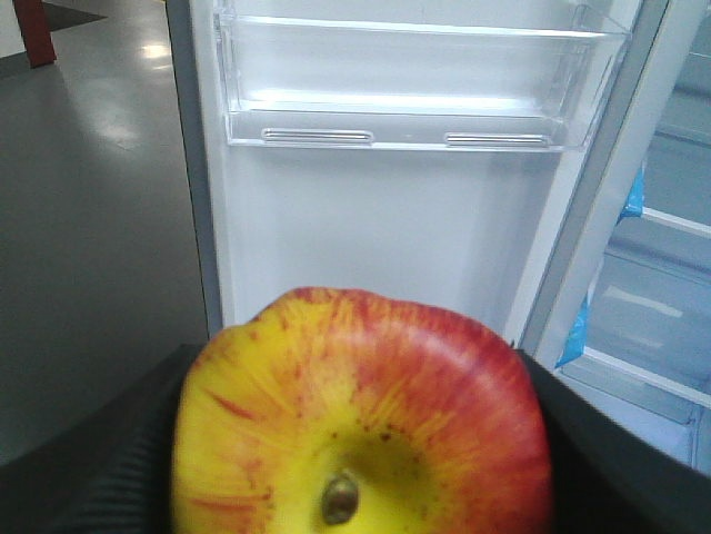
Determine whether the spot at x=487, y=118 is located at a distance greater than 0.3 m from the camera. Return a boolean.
True
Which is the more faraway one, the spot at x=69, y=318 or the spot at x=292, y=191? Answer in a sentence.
As for the spot at x=69, y=318 and the spot at x=292, y=191, the farther away is the spot at x=69, y=318.
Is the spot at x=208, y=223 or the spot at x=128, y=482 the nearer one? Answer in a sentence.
The spot at x=208, y=223 and the spot at x=128, y=482 differ in depth, and the closer of them is the spot at x=128, y=482.
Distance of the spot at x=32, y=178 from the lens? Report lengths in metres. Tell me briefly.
The depth at the spot at x=32, y=178 is 2.473 m.
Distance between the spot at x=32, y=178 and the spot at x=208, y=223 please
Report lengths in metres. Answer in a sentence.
The direct distance between the spot at x=32, y=178 and the spot at x=208, y=223 works out to 2.363 m.
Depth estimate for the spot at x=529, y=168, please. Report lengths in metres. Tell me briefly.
The depth of the spot at x=529, y=168 is 0.505 m.
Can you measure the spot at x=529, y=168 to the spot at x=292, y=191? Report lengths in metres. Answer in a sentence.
The direct distance between the spot at x=529, y=168 and the spot at x=292, y=191 works out to 0.217 m.
